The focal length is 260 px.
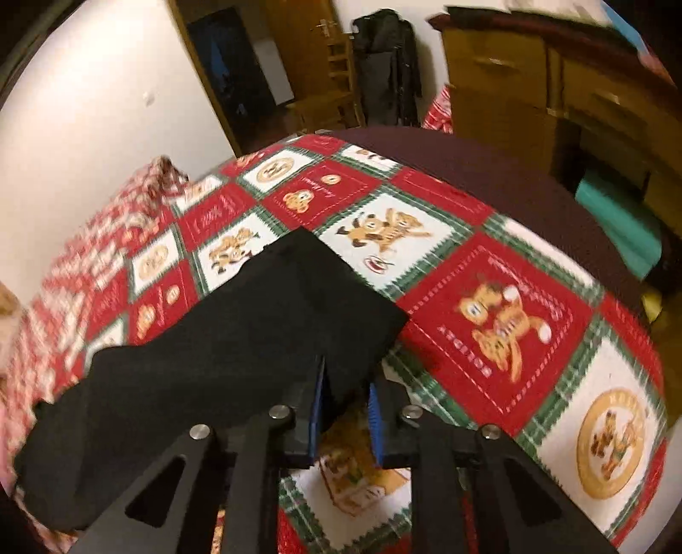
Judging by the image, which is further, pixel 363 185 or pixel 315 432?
pixel 363 185

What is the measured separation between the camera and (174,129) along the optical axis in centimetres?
153.3

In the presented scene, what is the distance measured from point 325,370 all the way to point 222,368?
0.07 m

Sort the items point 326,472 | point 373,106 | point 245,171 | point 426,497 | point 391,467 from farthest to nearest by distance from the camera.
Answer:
point 373,106, point 245,171, point 326,472, point 391,467, point 426,497

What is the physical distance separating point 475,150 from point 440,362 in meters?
0.23

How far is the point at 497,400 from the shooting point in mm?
100

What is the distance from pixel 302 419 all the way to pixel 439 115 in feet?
3.52

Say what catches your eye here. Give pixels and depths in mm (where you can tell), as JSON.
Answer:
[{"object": "wooden cabinet", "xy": [533, 85]}, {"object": "pants", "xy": [239, 341], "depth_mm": 156}, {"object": "bedspread", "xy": [512, 315], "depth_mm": 122}]

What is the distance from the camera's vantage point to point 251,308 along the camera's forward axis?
0.17 metres

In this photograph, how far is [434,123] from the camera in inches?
32.14

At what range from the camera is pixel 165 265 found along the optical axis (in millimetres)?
247

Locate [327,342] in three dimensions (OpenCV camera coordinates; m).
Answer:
(-0.008, 0.026, 0.137)

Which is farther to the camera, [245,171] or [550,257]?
[245,171]

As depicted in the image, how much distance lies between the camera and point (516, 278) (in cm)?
13.3

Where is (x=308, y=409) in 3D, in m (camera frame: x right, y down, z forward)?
(-0.012, 0.039, 0.081)

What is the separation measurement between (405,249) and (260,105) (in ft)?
13.17

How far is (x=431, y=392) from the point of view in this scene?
114 millimetres

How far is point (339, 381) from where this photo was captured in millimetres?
117
